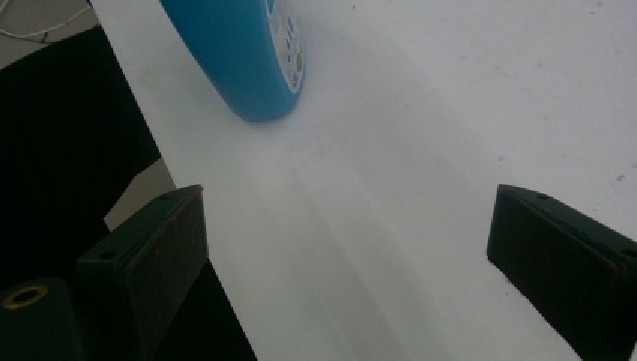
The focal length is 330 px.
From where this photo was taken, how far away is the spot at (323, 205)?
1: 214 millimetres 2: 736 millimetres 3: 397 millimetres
1: 214 millimetres
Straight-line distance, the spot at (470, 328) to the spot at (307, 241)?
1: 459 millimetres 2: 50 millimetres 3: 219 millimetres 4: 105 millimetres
4: 105 millimetres
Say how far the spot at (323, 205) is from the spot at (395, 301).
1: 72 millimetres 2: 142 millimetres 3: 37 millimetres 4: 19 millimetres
1: 72 millimetres
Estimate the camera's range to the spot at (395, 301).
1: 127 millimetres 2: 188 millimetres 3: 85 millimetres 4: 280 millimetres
2: 188 millimetres
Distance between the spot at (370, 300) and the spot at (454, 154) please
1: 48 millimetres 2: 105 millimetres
2: 105 millimetres
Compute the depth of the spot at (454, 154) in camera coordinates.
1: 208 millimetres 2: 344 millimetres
1: 208 millimetres
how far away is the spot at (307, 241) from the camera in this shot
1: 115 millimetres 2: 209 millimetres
2: 209 millimetres
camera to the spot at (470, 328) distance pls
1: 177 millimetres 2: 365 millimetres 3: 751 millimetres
1: 177 millimetres
